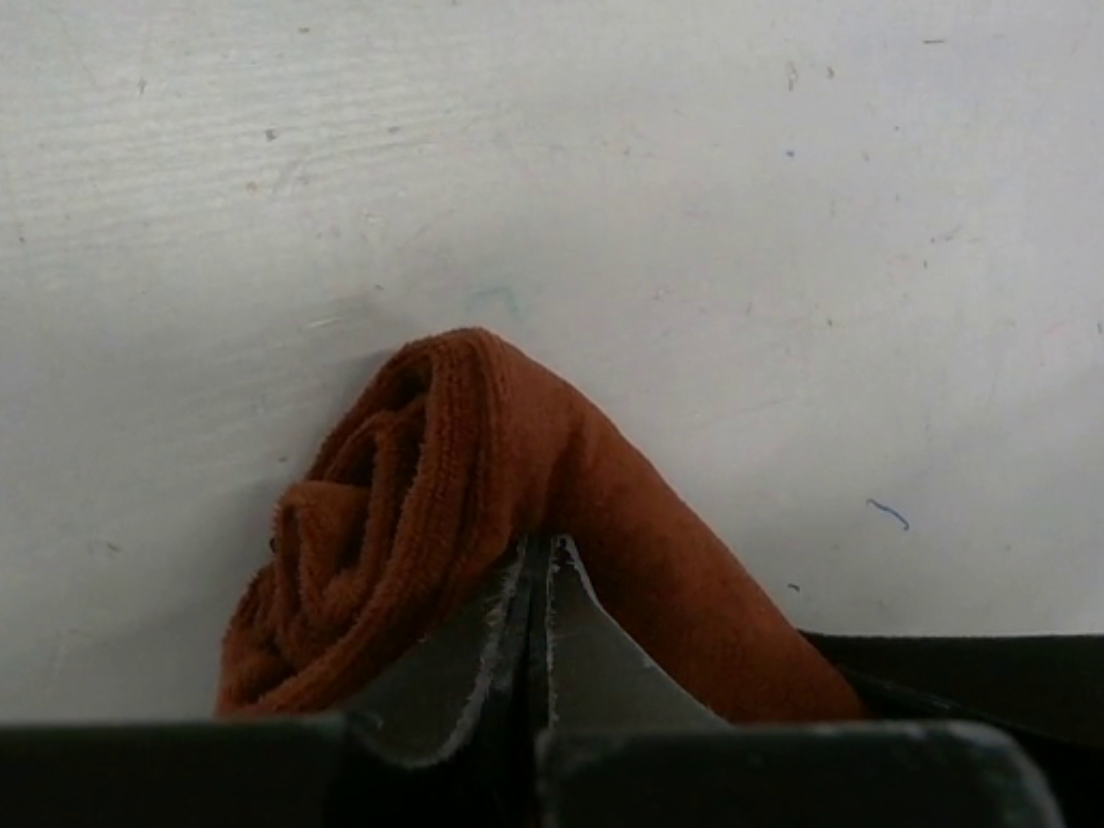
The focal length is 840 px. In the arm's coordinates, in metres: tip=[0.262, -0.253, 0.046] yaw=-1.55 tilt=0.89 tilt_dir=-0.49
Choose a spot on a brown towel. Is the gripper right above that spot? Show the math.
Brown towel: at (468, 449)
Going straight down, the gripper lands at: (458, 506)
Offset right in the image ≈ -0.015 m
Offset up in the image ≈ 0.018 m
Image right, in the arm's axes = (cos(yaw), sin(yaw)) = (cos(-1.55), sin(-1.55)) = (0.021, -1.000)
Image up, in the arm's axes = (-sin(yaw), cos(yaw)) = (1.000, 0.021)
Move = offset right × image right + offset up × image up = -0.015 × (0.021, -1.000) + 0.018 × (1.000, 0.021) = (0.018, 0.015) m
Goal = tip + move = (0.262, -0.253) + (0.018, 0.015) = (0.280, -0.238) m
Distance to move = √(0.018² + 0.015²) = 0.023 m
Lined up (within 0.02 m)? 0.023 ≥ 0.02, so no
